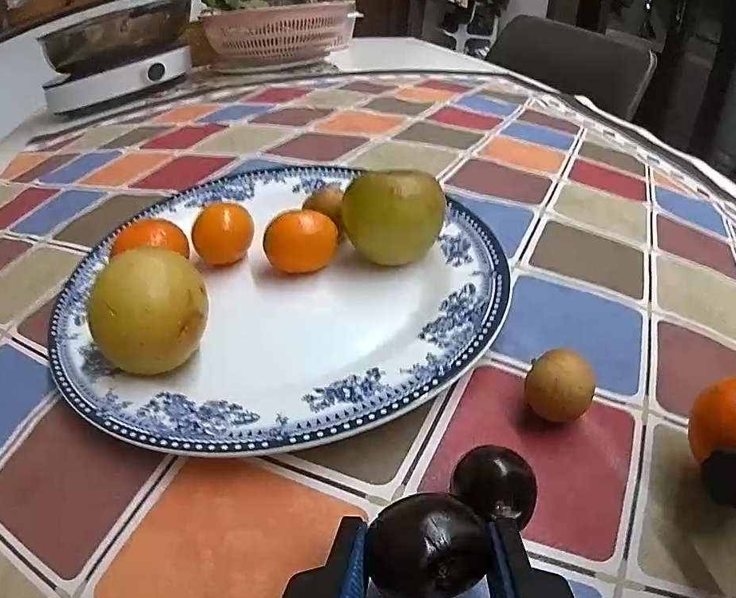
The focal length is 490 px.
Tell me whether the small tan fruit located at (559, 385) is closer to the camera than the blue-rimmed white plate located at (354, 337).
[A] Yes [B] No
A
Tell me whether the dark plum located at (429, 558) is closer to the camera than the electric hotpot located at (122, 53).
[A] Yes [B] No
A
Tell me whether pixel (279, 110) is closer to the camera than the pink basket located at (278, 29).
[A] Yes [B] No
A
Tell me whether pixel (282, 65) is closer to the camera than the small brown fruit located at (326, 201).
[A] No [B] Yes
A
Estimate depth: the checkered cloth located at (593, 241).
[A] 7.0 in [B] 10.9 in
B
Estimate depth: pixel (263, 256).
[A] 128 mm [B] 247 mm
B
